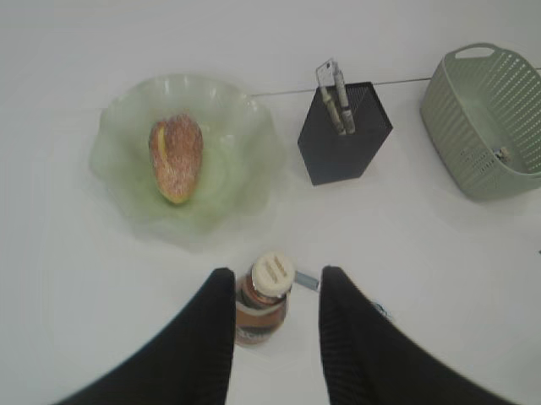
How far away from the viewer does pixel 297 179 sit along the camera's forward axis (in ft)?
1.810

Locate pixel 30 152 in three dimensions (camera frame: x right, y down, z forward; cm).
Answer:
(-28.7, -4.4, 50.2)

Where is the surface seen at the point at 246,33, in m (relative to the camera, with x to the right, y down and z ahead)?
(-0.039, -0.251, 0.674)

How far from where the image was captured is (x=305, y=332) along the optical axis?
455mm

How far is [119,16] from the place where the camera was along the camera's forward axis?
0.641 meters

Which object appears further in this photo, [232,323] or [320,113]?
[320,113]

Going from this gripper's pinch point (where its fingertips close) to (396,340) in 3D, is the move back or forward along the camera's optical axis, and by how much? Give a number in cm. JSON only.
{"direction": "back", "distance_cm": 3.9}

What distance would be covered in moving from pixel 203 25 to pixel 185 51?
6.7 cm

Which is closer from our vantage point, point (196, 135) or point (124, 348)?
point (124, 348)

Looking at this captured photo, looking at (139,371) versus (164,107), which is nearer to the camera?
(139,371)

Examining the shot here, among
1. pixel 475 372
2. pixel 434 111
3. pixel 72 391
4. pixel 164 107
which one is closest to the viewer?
pixel 72 391

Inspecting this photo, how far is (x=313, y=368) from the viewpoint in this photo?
438 millimetres

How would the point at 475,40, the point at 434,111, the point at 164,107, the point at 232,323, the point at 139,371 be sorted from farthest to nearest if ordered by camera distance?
the point at 475,40 > the point at 434,111 > the point at 164,107 > the point at 232,323 > the point at 139,371

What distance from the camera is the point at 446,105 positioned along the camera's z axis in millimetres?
570

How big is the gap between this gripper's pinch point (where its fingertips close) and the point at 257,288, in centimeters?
19.6

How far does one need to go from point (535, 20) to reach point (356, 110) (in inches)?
23.25

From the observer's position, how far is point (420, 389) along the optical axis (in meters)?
0.065

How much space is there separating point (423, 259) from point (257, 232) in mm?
214

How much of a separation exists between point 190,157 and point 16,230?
202 mm

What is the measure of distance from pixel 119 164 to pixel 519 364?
51.1 cm

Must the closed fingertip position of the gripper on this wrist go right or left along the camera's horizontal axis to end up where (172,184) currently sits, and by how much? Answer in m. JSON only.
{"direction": "left", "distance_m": 0.112}

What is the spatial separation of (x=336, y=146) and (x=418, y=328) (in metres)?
0.230

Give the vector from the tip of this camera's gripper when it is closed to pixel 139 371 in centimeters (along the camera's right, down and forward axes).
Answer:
(-2.4, -0.1, -5.0)

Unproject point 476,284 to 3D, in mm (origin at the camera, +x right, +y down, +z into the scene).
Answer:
(256, 120, 522)

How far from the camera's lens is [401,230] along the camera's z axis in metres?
0.542

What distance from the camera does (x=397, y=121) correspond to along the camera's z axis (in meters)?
0.638

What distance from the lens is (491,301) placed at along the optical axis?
0.514 meters
